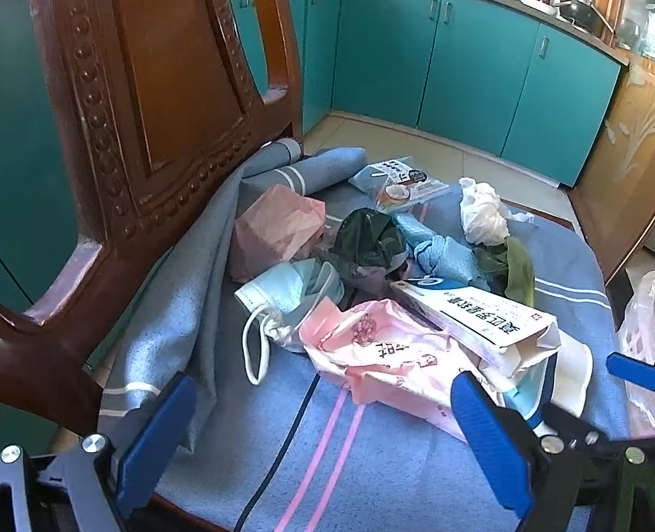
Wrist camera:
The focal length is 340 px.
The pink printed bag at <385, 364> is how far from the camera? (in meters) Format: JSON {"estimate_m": 0.177}
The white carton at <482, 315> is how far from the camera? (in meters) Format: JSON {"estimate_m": 0.185}
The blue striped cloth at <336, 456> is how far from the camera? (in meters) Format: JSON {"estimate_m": 0.178}
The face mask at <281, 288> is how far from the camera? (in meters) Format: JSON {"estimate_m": 0.199}
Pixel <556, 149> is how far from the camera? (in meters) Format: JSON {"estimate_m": 1.238}
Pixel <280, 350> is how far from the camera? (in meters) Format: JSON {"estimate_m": 0.228}
